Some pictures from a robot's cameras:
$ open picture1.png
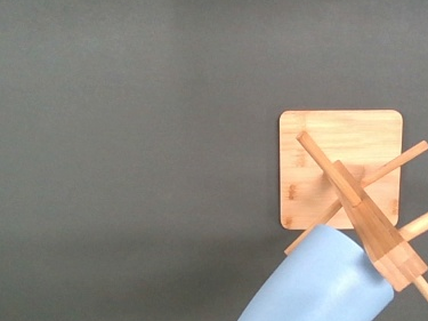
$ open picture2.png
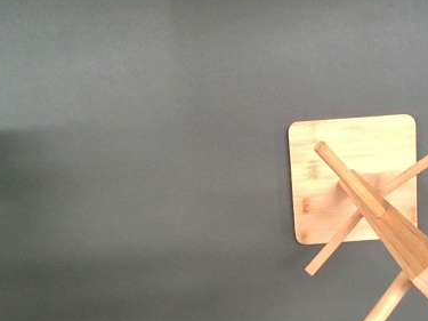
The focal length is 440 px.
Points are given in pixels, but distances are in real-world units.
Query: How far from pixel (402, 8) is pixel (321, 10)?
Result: Best guess: 0.100m.
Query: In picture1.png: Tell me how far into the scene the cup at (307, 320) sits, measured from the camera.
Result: 0.270m from the camera.
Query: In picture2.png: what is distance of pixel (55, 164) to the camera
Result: Looks like 0.613m.
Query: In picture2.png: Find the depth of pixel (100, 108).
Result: The depth is 0.596m.
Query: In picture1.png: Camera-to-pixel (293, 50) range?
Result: Its depth is about 0.571m.
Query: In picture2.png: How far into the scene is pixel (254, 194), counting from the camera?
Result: The camera is 0.579m from pixel (254, 194).
